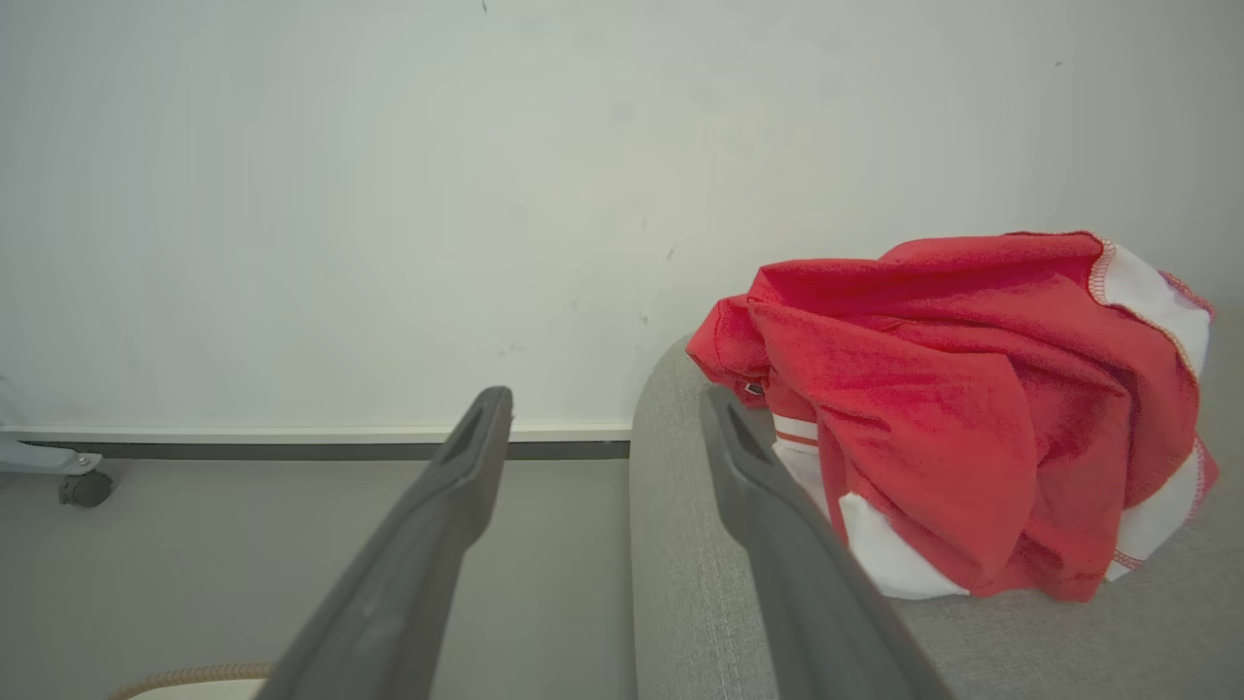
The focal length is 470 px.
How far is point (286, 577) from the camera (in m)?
0.595
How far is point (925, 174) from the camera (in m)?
0.481
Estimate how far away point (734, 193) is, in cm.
49.9
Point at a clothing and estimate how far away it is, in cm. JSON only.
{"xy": [973, 418], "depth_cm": 18.7}
